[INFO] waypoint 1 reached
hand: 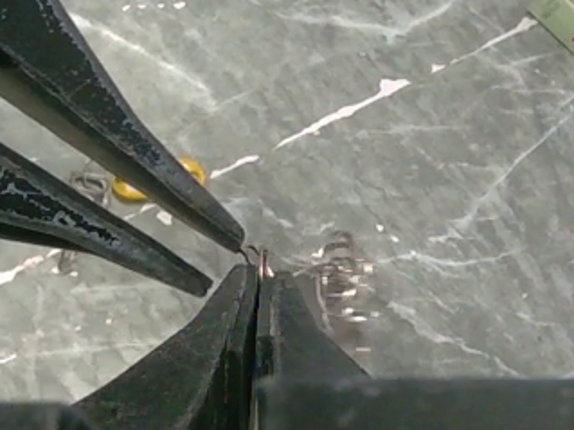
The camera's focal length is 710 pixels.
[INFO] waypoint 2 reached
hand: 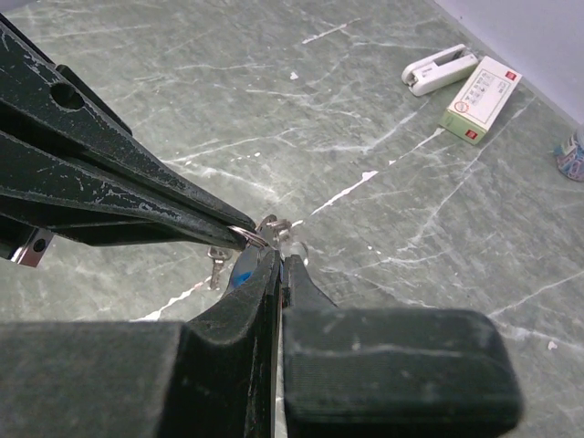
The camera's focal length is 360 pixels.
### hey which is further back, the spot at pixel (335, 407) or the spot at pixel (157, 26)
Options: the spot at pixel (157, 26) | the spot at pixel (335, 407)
the spot at pixel (157, 26)

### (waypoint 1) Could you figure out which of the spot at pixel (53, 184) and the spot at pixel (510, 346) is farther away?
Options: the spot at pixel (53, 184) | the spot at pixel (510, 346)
the spot at pixel (510, 346)

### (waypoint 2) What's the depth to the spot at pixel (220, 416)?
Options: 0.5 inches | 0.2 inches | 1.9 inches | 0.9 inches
1.9 inches

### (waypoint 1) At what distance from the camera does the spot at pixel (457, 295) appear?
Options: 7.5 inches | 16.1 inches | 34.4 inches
16.1 inches

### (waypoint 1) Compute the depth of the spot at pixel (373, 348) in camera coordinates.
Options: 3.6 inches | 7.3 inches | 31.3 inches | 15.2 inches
15.2 inches

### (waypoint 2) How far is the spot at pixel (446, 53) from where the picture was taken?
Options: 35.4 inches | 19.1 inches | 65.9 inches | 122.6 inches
19.1 inches

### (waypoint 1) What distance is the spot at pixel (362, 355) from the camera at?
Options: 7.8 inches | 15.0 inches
15.0 inches

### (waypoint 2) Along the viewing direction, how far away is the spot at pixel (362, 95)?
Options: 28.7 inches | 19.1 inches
19.1 inches

